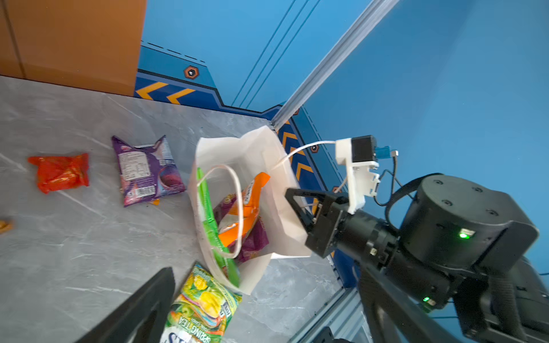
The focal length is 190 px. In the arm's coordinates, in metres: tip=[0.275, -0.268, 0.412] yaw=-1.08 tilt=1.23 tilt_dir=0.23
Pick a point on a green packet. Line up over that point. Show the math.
Green packet: pixel (203, 310)
Where the gripper would land: (134, 320)
Error right in the picture ≈ 0.110 m
Error up in the picture ≈ 0.016 m
Picture right, in the arm's axes = (cos(yaw), sin(yaw)) = (cos(-1.08), sin(-1.08)) = (0.471, -0.882)
Picture up, in the arm's axes = (-sin(yaw), cos(yaw)) = (0.882, 0.471)
Move = error right · picture right + error up · picture up = 0.110 · (0.471, -0.882) + 0.016 · (0.882, 0.471) = (0.066, -0.089) m
New position = tip + move = (0.275, -0.268) + (0.066, -0.089) = (0.341, -0.357) m
Length of the move = √(0.066² + (-0.089)²) = 0.111 m
Lined up before the move (within 0.02 m)? 0.111 ≥ 0.02, so no
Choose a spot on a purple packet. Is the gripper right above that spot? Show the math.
Purple packet: pixel (151, 180)
Where the gripper would land: (134, 320)
Error right in the picture ≈ -0.060 m (measured parallel to the ground, though from here the point appears right of the landing spot)
Error up in the picture ≈ 0.233 m
Picture right, in the arm's axes = (cos(yaw), sin(yaw)) = (cos(-1.08), sin(-1.08)) = (0.471, -0.882)
Picture up, in the arm's axes = (-sin(yaw), cos(yaw)) = (0.882, 0.471)
Move = error right · picture right + error up · picture up = -0.060 · (0.471, -0.882) + 0.233 · (0.882, 0.471) = (0.177, 0.163) m
New position = tip + move = (0.275, -0.268) + (0.177, 0.163) = (0.452, -0.105) m
Length of the move = √(0.177² + 0.163²) = 0.241 m
Lined up (within 0.02 m)? 0.241 ≥ 0.02, so no
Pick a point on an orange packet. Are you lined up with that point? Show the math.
Orange packet: pixel (229, 231)
Where the gripper would land: (134, 320)
Error right in the picture ≈ 0.059 m
Error up in the picture ≈ 0.092 m
Picture right, in the arm's axes = (cos(yaw), sin(yaw)) = (cos(-1.08), sin(-1.08)) = (0.471, -0.882)
Picture up, in the arm's axes = (-sin(yaw), cos(yaw)) = (0.882, 0.471)
Move = error right · picture right + error up · picture up = 0.059 · (0.471, -0.882) + 0.092 · (0.882, 0.471) = (0.109, -0.009) m
New position = tip + move = (0.275, -0.268) + (0.109, -0.009) = (0.384, -0.277) m
Length of the move = √(0.109² + (-0.009)²) = 0.109 m
Lined up (within 0.02 m)? 0.109 ≥ 0.02, so no
